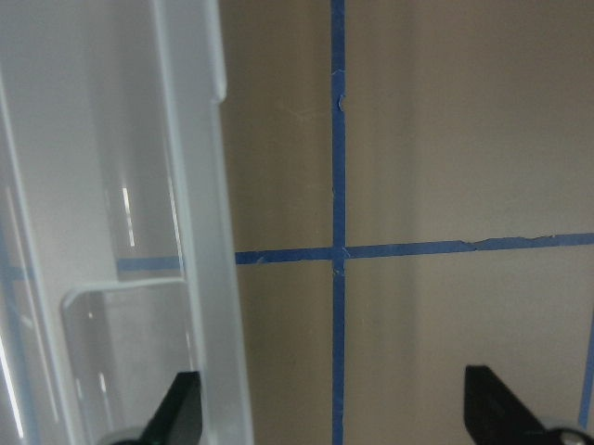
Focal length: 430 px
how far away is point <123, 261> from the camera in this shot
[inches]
12.5 inches

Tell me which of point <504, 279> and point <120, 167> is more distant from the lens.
point <504, 279>

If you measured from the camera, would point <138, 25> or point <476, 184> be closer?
point <138, 25>

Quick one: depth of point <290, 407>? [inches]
14.3 inches

